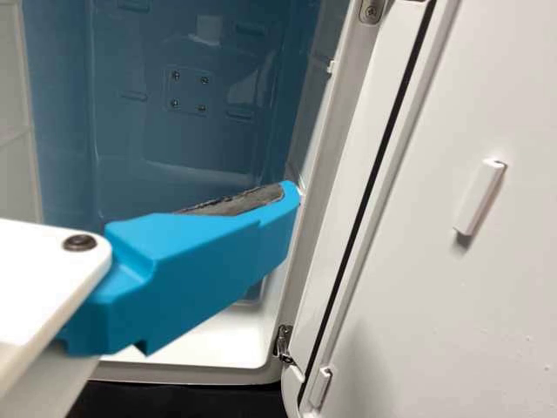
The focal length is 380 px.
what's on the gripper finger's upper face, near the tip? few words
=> a dark grey textured pad
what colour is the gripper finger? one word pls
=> Blue
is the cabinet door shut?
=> No, it's open
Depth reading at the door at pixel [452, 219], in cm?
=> approximately 17.7 cm
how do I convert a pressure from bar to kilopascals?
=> Multiply the value in bar by 100 to get kilopascals.
